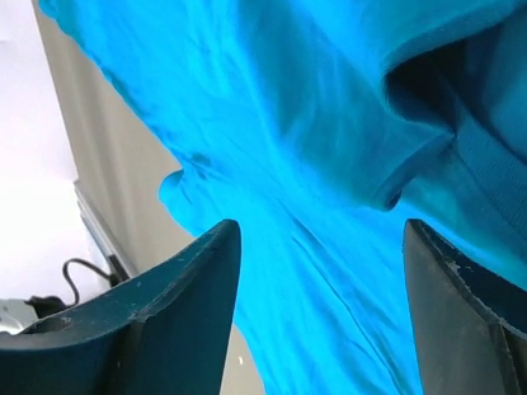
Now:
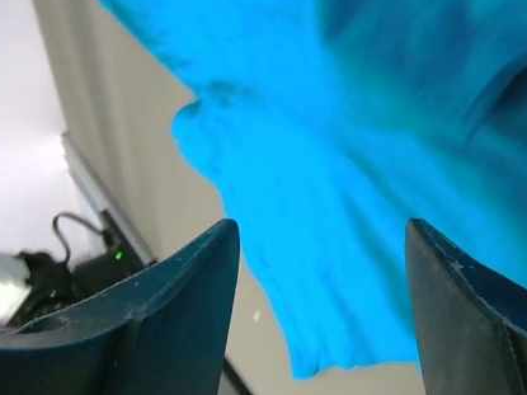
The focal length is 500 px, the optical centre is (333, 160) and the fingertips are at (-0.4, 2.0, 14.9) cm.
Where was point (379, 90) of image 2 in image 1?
[313, 176]
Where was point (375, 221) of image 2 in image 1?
[321, 283]
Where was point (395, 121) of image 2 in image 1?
[328, 200]
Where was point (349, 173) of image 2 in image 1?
[300, 240]
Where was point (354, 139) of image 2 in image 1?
[301, 212]
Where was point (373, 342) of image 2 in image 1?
[329, 388]
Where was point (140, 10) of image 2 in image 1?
[134, 86]
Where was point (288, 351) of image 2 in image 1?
out of view
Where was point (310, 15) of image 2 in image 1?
[260, 114]
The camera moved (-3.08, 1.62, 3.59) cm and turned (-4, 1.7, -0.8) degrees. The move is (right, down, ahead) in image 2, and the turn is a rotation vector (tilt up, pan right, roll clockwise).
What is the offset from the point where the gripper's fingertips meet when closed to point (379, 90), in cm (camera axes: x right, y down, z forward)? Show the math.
Match in image 1: (313, 176)
Lens distortion: small
Corrected for the turn = (313, 176) rotated by (4, -1.7, 0.8) degrees = (298, 141)
Parallax in x = 298 - 379 = -81 px
Pixels from centre = 298 - 333 = -35 px
Depth = (focal length * move right - pixels from centre * move ahead) / parallax = (500 * (-3.08) - (-35) * 3.59) / (-81) = (-1540 - (-125.65)) / (-81) = -1414.35 / (-81) = 17.5 cm
Right of the camera = (x - centre x) * depth / focal length = (379 - 333) * 17.5 / 500 = 1.6 cm
Down from the camera = (y - centre y) * depth / focal length = (90 - 160) * 17.5 / 500 = -2.5 cm
From the fingertips = (right, down, depth) - fingertips = (1.6, -2.5, 17.5) - (-0.4, 2.0, 14.9) = (2.0, -4.5, 2.6) cm
Would the fingertips close on that exact spot? no
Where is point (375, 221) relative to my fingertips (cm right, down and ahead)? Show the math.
Match in image 1: (321, 283)
Lens distortion: small
Corrected for the turn = (321, 283) rotated by (4, -1.7, 0.8) degrees = (305, 246)
Parallax in x = 305 - 375 = -70 px
Pixels from centre = 305 - 333 = -28 px
Depth = (focal length * move right - pixels from centre * move ahead) / parallax = (500 * (-3.08) - (-28) * 3.59) / (-70) = (-1540 - (-100.52)) / (-70) = -1439.48 / (-70) = 20.6 cm
Right of the camera = (x - centre x) * depth / focal length = (375 - 333) * 20.6 / 500 = 1.7 cm
Down from the camera = (y - centre y) * depth / focal length = (221 - 160) * 20.6 / 500 = 2.5 cm
From the fingertips = (right, down, depth) - fingertips = (1.7, 2.5, 20.6) - (-0.4, 2.0, 14.9) = (2.1, 0.5, 5.7) cm
Would the fingertips close on that exact spot? no
